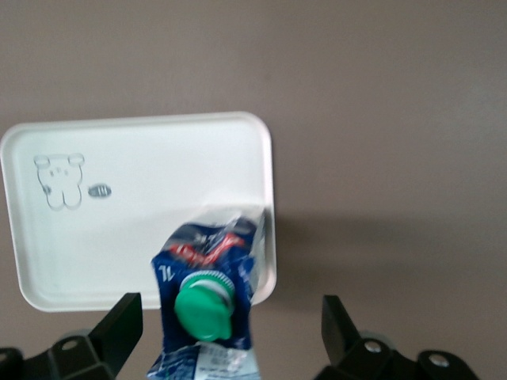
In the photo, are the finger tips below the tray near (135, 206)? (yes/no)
Yes.

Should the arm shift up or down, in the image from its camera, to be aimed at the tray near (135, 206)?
Up, in the image.

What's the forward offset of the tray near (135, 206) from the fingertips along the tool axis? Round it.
Approx. 8 inches.

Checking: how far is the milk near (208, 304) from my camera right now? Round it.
Roughly 6 inches from the viewpoint.

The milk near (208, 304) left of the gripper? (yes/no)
Yes

